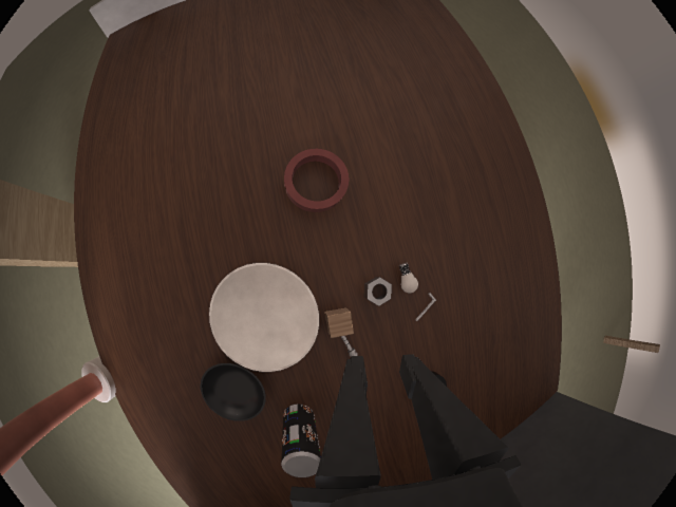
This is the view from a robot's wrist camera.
Operator: What's the distance from my viewpoint to the bulb at column 408, row 279? Answer in a sentence.
Robot: I'd estimate 0.386 m.
Operator: What's the distance from my viewpoint to the hex key at column 428, row 306? Answer in a sentence.
Robot: I'd estimate 0.411 m.
Operator: What's the distance from my viewpoint to the can at column 300, row 442? Answer in a sentence.
Robot: I'd estimate 0.262 m.
Operator: What's the distance from my viewpoint to the nut at column 383, row 294? Answer in a sentence.
Robot: I'd estimate 0.393 m.
Operator: What's the distance from my viewpoint to the block at column 339, row 322? Answer in a sentence.
Robot: I'd estimate 0.354 m.
